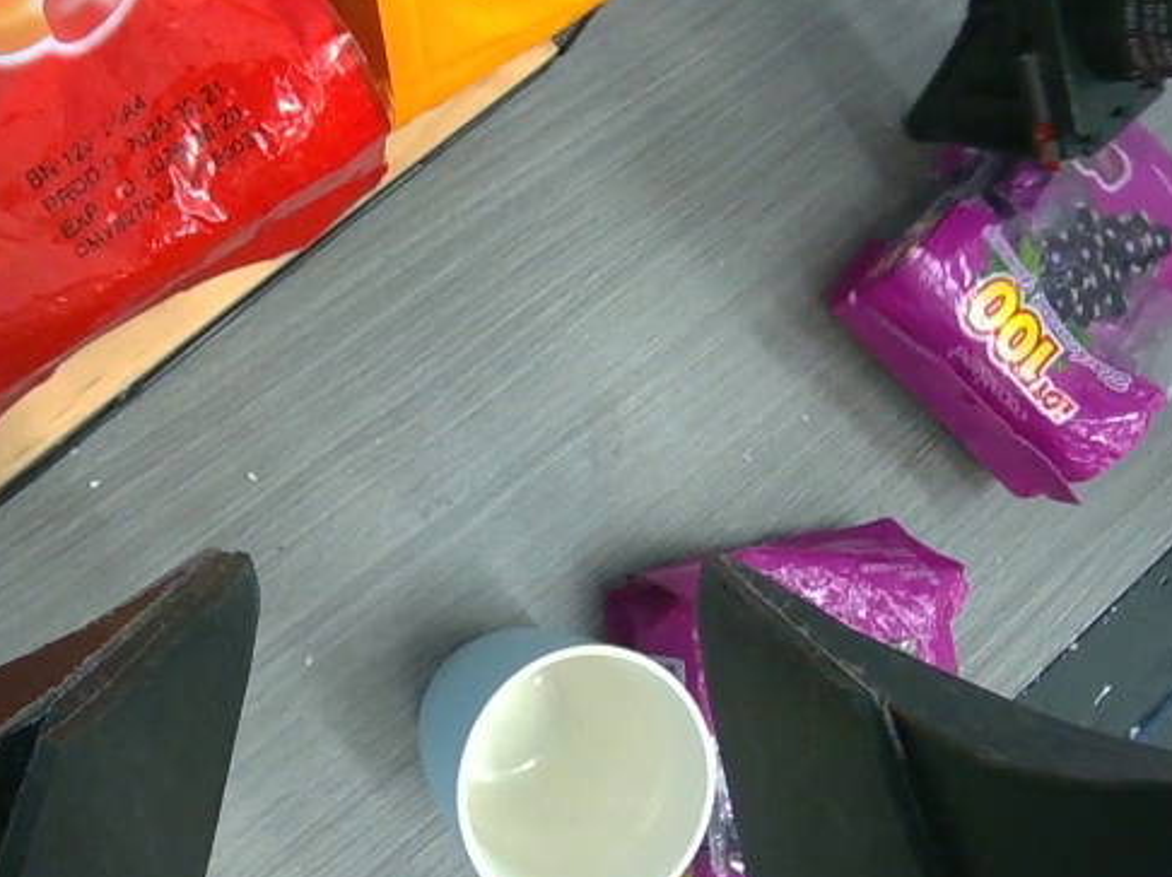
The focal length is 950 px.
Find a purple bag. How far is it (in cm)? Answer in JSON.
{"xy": [1047, 304], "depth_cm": 38.7}
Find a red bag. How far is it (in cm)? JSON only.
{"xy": [1, 143], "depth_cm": 13.6}
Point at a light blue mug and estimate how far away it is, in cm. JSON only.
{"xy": [570, 764], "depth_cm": 36.0}
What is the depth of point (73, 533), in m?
0.340
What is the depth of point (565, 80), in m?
0.400
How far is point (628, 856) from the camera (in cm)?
29.5
